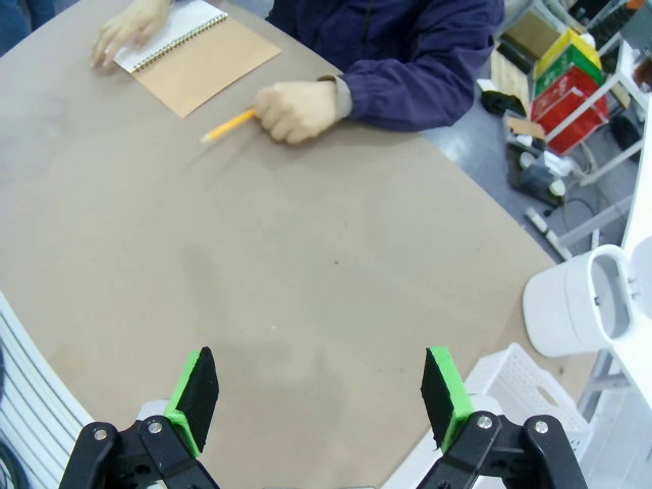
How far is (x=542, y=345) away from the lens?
1.498 ft

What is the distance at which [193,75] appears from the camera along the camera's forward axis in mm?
495

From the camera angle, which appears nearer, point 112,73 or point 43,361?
point 43,361

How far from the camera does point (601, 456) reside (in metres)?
1.111

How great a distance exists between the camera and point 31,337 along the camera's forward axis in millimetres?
343

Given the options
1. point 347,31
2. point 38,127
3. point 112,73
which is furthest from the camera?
point 347,31

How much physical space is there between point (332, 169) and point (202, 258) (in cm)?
20.7

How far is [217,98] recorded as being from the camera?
492 mm

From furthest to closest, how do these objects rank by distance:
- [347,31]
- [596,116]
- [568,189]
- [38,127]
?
[568,189], [596,116], [347,31], [38,127]

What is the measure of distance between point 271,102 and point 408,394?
39.9 cm

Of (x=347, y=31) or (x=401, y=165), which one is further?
(x=347, y=31)

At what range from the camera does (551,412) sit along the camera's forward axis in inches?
16.11

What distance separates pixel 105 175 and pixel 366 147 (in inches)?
14.37

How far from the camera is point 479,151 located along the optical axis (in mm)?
1723

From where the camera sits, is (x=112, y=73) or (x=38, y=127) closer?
(x=38, y=127)

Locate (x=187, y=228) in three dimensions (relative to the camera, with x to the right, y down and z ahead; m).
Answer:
(-0.167, -0.029, 0.427)

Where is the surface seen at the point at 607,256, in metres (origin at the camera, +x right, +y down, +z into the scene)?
(0.388, 0.005, 0.406)

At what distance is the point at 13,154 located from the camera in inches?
15.75

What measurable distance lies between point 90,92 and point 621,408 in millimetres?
2113

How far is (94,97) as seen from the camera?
0.453 m

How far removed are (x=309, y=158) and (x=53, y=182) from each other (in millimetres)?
363

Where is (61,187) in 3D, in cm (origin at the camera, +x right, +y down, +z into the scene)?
(-35.7, -8.8, 40.5)

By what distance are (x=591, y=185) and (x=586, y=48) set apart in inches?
34.88
